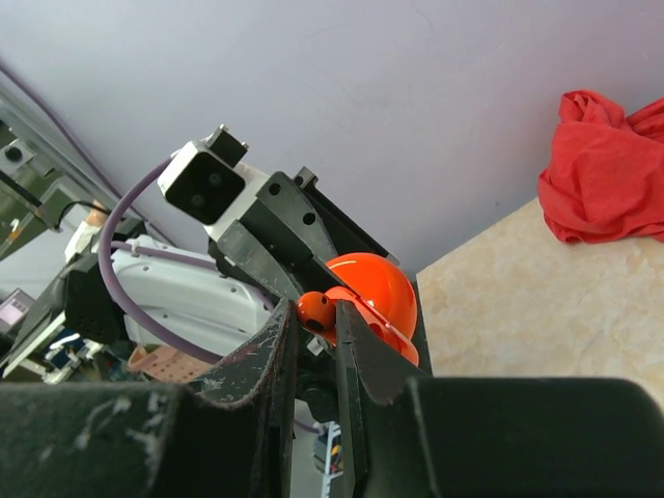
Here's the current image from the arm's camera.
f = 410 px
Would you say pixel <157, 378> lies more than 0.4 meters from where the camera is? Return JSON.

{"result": true}

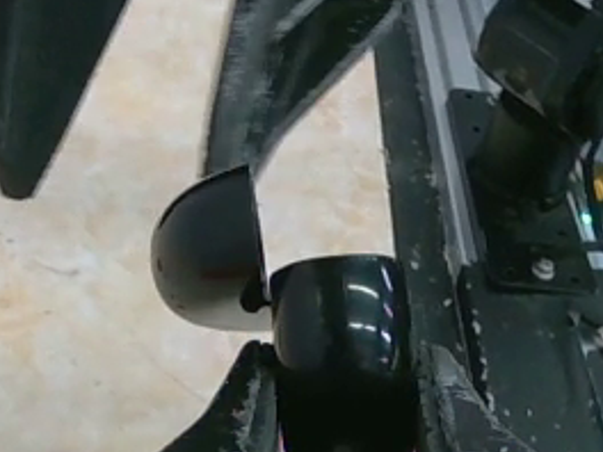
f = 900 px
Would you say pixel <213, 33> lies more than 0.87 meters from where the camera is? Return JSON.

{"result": false}

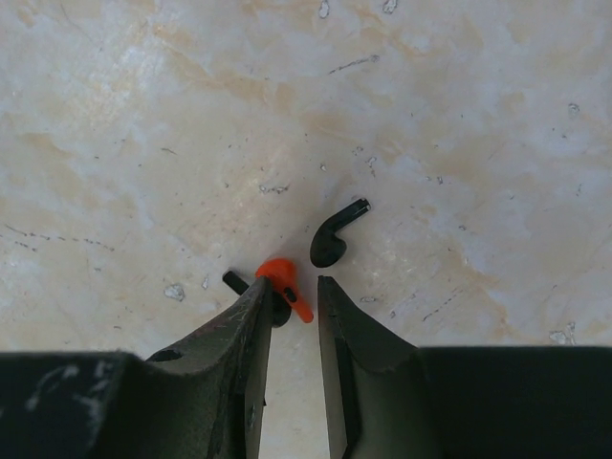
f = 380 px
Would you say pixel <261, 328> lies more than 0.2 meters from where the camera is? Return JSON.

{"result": false}

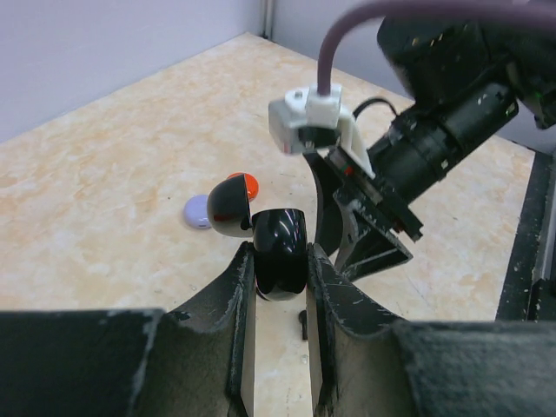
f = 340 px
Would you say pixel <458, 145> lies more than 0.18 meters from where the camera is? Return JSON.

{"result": true}

